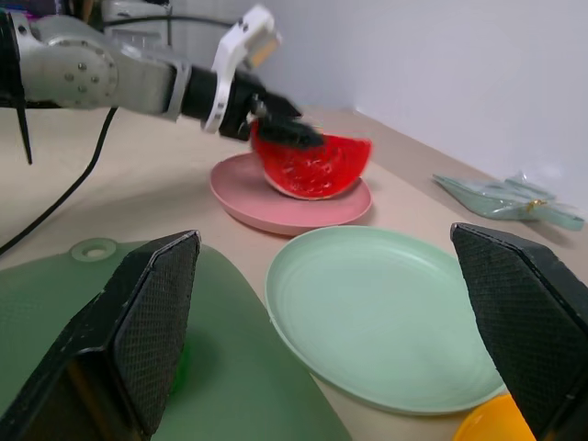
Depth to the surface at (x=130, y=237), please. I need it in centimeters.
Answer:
34.6
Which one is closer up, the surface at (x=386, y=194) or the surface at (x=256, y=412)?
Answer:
surface at (x=256, y=412)
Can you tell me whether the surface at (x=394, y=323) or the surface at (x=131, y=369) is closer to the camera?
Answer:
surface at (x=131, y=369)
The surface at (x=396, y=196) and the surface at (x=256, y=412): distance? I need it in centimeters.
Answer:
37.8
